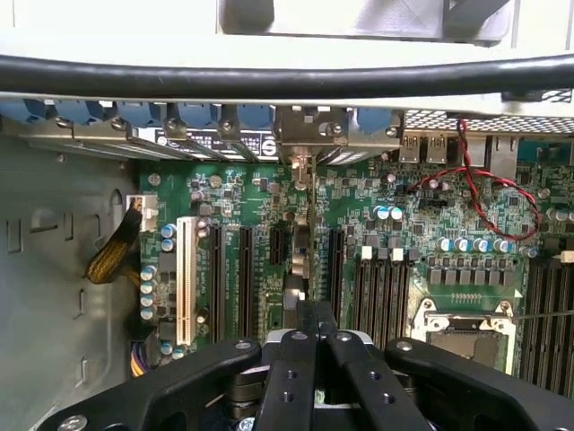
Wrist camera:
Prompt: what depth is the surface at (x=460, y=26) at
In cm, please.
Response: Maybe 24.6 centimetres.

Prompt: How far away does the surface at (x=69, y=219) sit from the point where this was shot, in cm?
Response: About 17.8 centimetres from the camera.

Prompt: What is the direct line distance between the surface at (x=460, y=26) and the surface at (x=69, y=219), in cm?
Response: Roughly 27.8 centimetres.

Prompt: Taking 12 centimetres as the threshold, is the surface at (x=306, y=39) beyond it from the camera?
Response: no

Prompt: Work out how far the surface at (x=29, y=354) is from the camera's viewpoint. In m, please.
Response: About 0.152 metres.

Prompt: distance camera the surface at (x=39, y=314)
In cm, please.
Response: It's 15.7 centimetres away.

